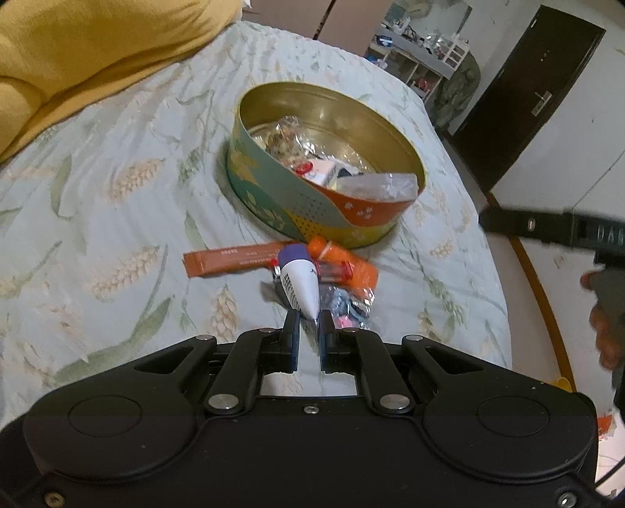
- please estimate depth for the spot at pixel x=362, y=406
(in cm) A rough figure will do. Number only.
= 6
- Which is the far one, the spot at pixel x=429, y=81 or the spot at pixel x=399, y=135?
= spot at pixel x=429, y=81
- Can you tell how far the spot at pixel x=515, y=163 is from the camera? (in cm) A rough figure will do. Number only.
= 188
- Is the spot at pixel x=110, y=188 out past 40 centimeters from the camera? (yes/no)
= No
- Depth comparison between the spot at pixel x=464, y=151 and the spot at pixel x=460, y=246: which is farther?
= spot at pixel x=464, y=151
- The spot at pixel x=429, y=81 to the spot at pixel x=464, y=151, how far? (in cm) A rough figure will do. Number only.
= 77
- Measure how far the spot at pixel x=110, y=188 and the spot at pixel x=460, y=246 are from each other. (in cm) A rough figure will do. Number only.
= 51
